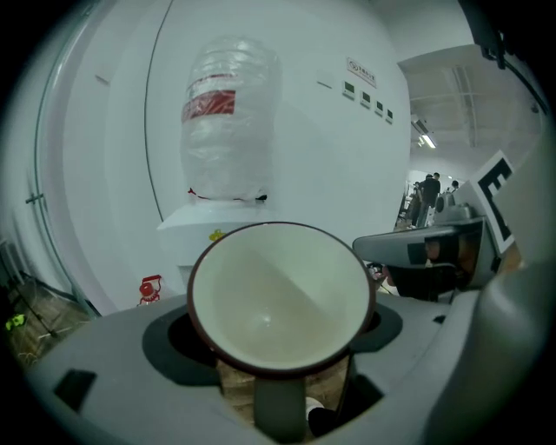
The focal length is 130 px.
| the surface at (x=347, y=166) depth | 62.8cm |
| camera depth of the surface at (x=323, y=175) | 60.2cm |
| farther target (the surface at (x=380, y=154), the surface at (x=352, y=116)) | The surface at (x=380, y=154) |
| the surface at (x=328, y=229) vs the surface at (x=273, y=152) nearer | The surface at (x=273, y=152) |
